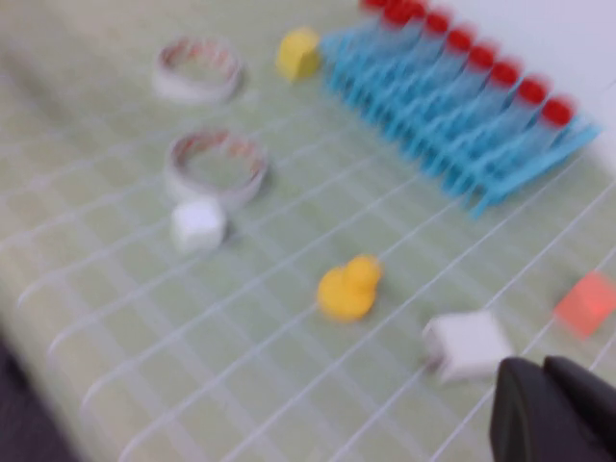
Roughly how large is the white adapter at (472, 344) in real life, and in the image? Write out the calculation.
Physical size ≈ 6.2 cm
Opposite edges: (428, 351), (507, 339)
Apparent size = √((507 - 428)² + (351 - 339)²) = 80 px
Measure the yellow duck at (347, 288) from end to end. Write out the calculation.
Physical size ≈ 5.1 cm
Opposite edges: (340, 319), (355, 257)
Apparent size = √((355 - 340)² + (319 - 257)²) = 64 px
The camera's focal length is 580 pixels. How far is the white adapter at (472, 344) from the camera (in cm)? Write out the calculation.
Depth = focal length × physical size / apparent size = 580 × 6.2 / 80 = 45.0 cm
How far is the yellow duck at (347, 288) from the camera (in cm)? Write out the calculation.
Depth = focal length × physical size / apparent size = 580 × 5.1 / 64 = 46.2 cm
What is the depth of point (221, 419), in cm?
40.2
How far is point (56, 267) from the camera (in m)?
0.456
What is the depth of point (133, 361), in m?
0.417
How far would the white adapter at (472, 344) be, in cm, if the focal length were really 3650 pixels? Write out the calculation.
Depth = focal length × physical size / apparent size = 3650 × 6.2 / 80 = 282.9 cm
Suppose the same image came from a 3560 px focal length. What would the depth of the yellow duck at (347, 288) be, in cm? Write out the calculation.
Depth = focal length × physical size / apparent size = 3560 × 5.1 / 64 = 283.7 cm
